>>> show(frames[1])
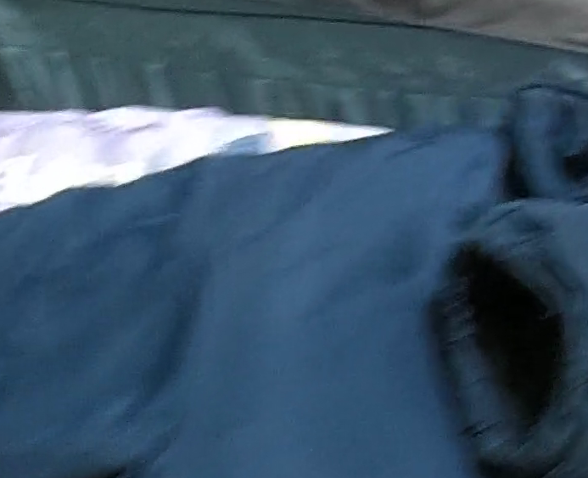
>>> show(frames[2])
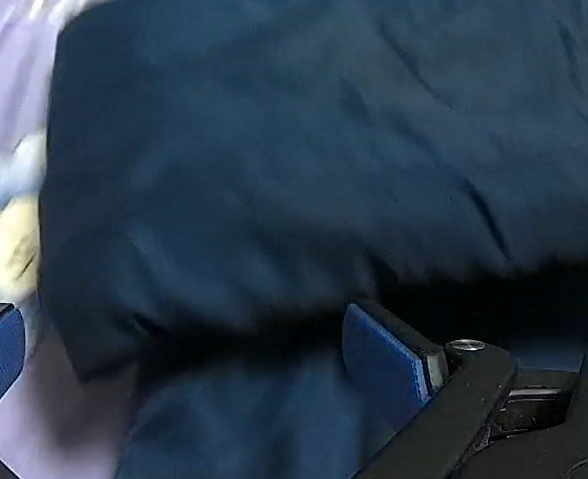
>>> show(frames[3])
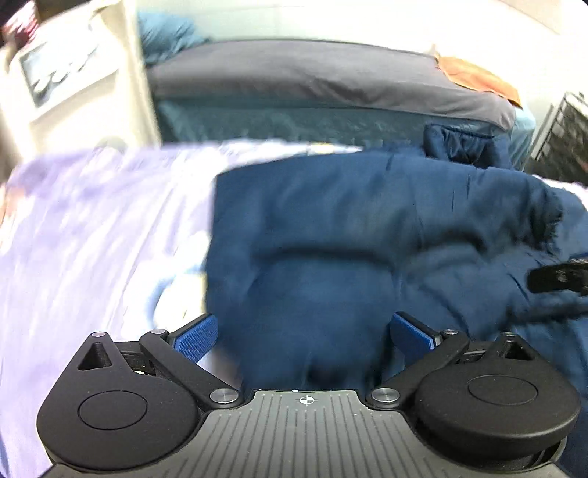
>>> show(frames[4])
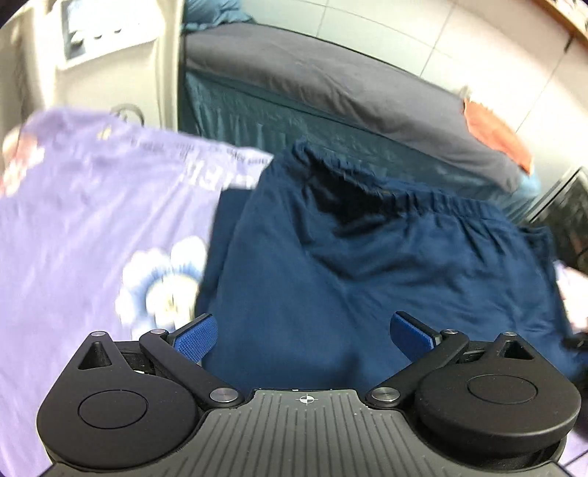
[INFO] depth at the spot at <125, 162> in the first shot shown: 0.40 m
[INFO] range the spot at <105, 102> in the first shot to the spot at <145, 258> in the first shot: 0.79 m
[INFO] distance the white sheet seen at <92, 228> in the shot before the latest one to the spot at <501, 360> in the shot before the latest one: 0.38 m
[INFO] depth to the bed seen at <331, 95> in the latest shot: 0.75 m
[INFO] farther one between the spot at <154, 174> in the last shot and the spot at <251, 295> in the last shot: the spot at <154, 174> in the last shot
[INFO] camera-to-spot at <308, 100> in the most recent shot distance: 0.78 m
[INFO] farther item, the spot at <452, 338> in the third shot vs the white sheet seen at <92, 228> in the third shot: the white sheet seen at <92, 228> in the third shot
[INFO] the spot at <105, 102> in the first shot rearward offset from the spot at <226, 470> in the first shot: 0.77 m
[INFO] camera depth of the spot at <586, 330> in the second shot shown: 0.27 m
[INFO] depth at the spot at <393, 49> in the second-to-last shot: 0.89 m
